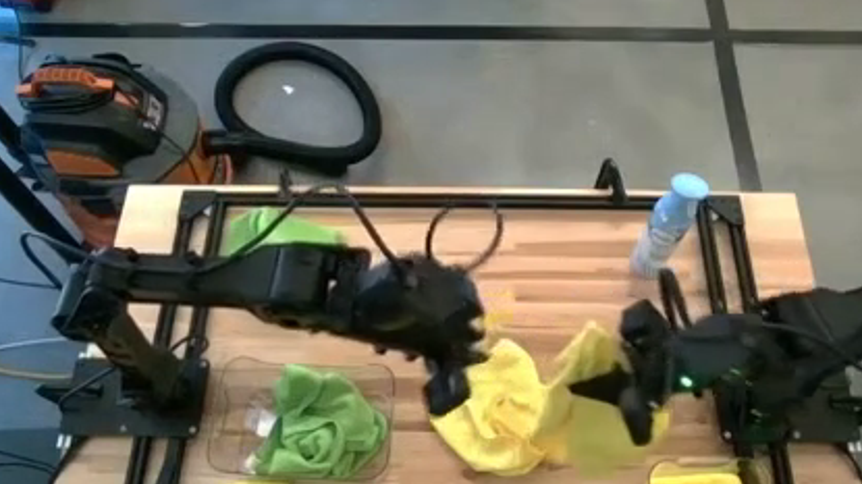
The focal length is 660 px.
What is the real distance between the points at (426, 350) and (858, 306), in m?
0.439
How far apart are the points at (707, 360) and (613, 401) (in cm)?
15.8
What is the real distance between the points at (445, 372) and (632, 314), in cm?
21.3
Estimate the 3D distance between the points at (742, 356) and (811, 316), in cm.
10.6
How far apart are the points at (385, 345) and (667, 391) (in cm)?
30.9
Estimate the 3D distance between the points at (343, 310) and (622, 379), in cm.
31.9
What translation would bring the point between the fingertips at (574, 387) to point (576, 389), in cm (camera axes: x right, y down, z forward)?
0.1, 0.2, -0.6
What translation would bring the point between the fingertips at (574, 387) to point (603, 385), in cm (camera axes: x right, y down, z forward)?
2.7, -0.6, -3.2
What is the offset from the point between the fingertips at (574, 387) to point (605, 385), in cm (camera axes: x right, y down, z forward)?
2.9, -0.6, -3.3
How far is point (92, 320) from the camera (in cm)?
65.0
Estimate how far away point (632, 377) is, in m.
0.735
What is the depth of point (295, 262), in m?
0.592
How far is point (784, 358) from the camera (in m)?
0.643
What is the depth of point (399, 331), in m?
0.657
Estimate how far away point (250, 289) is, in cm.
59.0
